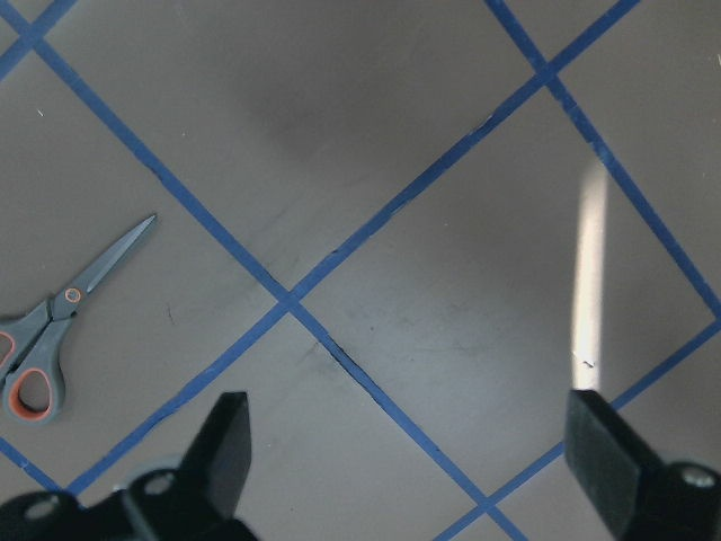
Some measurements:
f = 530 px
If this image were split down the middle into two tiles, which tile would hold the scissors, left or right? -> left
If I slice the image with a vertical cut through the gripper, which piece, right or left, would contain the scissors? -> left
